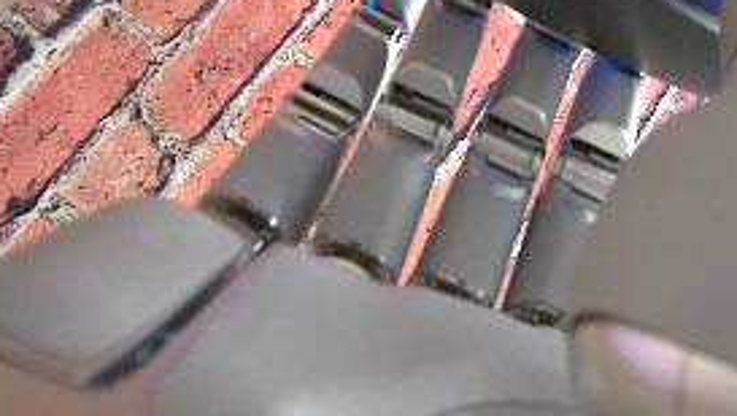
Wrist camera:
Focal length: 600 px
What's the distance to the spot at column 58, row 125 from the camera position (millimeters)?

About 575 mm.

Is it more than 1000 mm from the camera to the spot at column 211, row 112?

No.

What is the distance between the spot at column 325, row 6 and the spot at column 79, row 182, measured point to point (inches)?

About 10.2 in.

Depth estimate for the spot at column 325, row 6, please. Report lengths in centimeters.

About 61.5 cm.

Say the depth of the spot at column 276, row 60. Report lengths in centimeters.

About 61.0 cm.

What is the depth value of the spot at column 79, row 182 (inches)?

About 23.0 in.

